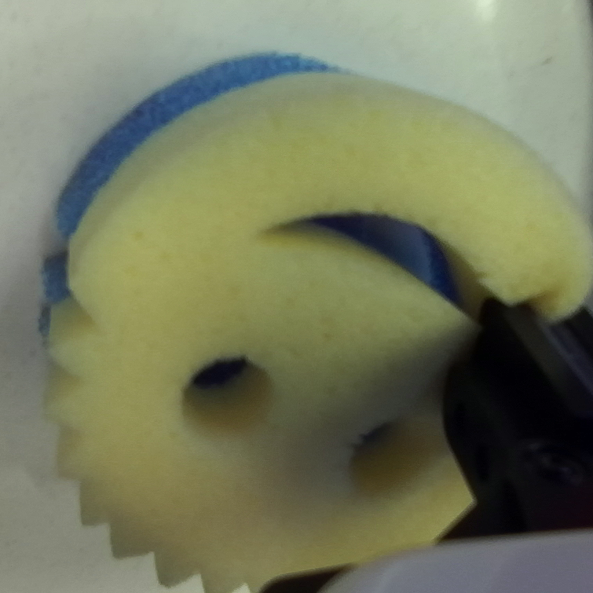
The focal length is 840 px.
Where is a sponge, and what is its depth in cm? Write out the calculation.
Location: (259, 328)
Edges: (151, 551), (409, 91)
Size in the image = sqrt((409 - 151)^2 + (551 - 91)^2) = 527 px
Actual size ≈ 9.5 cm
Distance from the camera = focal length * actual size / size in the image = 840 * 9.5 / 527 = 15.1 cm
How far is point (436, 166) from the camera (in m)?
0.129
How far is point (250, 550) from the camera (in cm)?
16.6
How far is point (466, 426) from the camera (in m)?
0.140
